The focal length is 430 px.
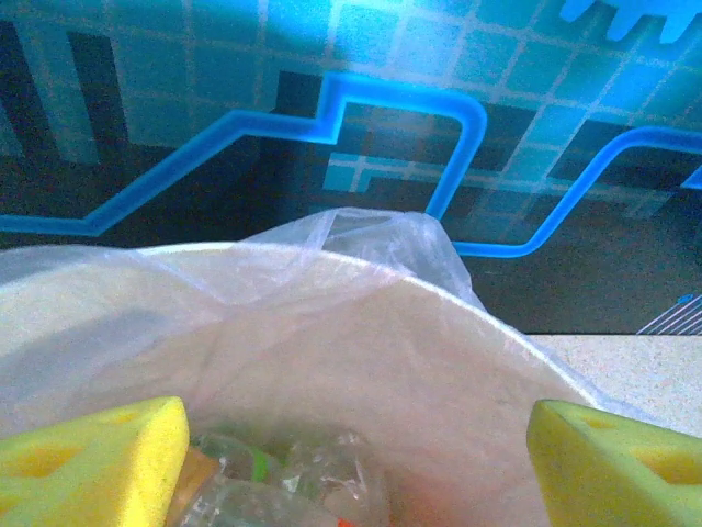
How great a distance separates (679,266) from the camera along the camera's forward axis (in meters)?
0.465

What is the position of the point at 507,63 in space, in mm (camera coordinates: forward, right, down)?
(259, 96, -122)

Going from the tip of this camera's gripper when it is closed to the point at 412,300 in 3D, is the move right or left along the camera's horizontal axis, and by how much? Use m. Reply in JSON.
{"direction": "right", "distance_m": 0.022}

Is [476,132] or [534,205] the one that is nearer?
[476,132]

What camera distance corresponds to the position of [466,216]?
0.362 metres

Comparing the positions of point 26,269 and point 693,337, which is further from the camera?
point 693,337

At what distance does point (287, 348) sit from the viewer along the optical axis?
0.608 feet

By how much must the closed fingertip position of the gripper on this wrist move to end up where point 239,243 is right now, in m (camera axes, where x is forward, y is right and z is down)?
(0.051, -0.039, -0.041)

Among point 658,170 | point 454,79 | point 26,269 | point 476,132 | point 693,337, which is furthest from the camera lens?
point 693,337

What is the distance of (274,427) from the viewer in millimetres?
243

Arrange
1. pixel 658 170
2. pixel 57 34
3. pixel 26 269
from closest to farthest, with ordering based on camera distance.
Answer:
pixel 26 269, pixel 57 34, pixel 658 170

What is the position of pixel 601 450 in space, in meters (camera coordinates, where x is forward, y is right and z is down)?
(0.068, 0.040, 0.030)

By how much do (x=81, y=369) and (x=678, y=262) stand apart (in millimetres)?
550

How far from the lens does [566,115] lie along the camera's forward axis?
29.4 centimetres

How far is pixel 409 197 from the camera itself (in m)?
0.336

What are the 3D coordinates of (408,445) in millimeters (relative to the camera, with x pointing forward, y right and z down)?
(223, 30, 95)

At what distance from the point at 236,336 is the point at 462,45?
8.11 inches

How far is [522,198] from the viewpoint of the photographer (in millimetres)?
352

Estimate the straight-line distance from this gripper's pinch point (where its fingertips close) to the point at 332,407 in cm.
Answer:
14.3

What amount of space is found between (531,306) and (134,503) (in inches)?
19.15

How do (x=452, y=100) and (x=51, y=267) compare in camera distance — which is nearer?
(x=51, y=267)

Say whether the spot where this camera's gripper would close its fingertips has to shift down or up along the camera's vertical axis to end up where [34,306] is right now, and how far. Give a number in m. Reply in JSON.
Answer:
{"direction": "up", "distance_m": 0.021}

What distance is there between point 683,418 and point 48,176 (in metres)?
0.695

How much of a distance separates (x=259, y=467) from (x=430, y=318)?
0.132 meters

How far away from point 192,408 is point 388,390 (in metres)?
0.102

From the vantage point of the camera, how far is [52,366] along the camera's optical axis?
0.143 meters

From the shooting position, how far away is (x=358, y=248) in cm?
15.4
